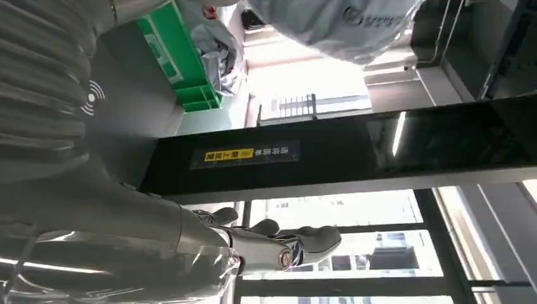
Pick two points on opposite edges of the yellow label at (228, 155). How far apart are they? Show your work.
Real size: about 9.4 cm
Endpoints: (205, 157), (253, 153)
Size in the image = sqrt((253 - 205)^2 + (157 - 153)^2) = 48 px
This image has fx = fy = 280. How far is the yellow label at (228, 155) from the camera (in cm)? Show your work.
Depth = focal length * real size / size in the image = 280 * 9.4 / 48 = 54.8 cm
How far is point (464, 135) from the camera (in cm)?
43.7
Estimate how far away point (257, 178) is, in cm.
46.5
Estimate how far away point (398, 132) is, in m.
0.464
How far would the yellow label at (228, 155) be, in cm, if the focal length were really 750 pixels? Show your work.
Depth = focal length * real size / size in the image = 750 * 9.4 / 48 = 146.9 cm
